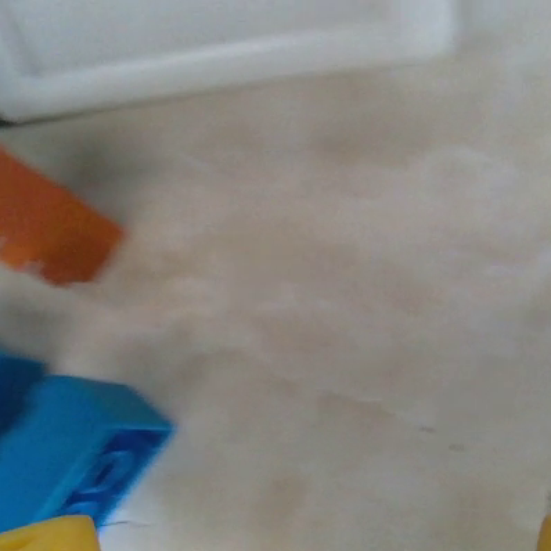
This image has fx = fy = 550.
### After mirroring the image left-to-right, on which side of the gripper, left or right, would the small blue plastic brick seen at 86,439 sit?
right

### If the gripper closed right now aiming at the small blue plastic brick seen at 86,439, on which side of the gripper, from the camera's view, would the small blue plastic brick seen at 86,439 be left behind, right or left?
left

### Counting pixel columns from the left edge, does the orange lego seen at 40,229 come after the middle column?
no

